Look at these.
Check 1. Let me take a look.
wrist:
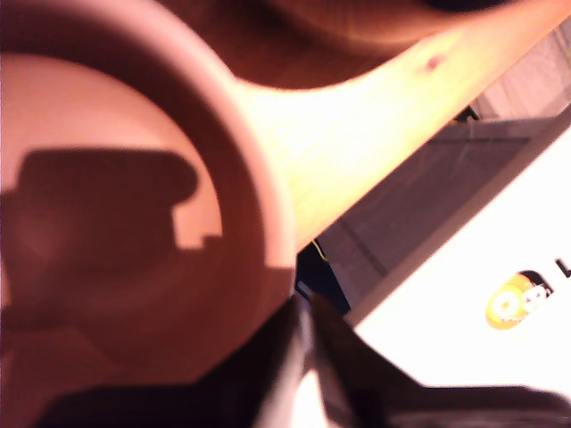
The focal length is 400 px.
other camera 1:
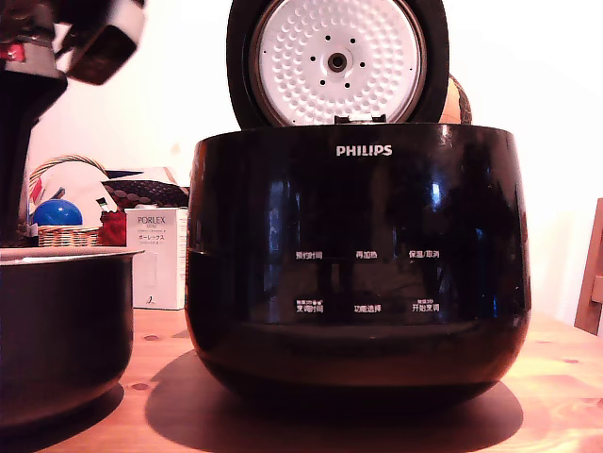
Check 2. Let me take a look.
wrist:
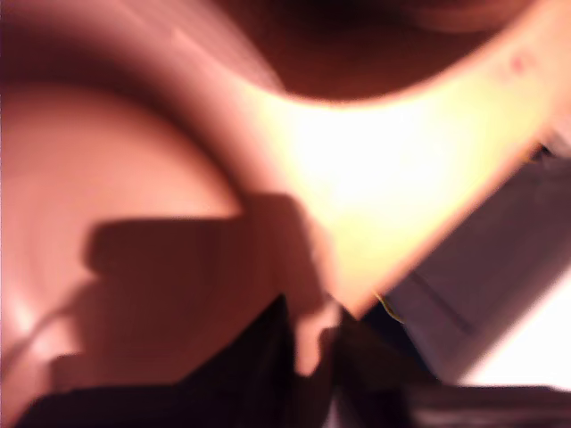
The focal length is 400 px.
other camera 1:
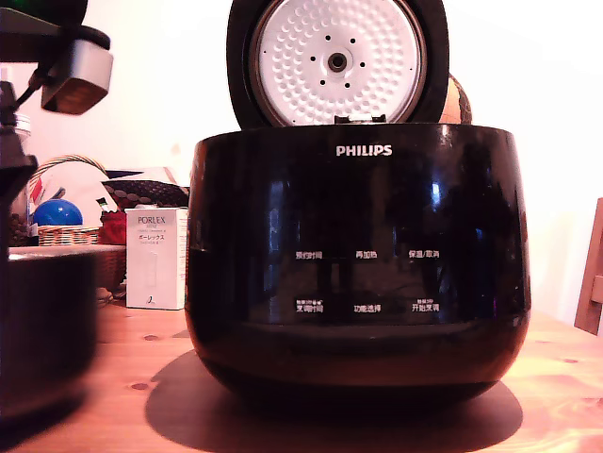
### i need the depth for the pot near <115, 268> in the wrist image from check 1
Around 21.3 cm.

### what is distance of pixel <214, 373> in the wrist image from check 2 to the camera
8.4 cm or so.

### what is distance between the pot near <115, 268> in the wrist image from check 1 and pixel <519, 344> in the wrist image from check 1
Close to 27.0 cm.

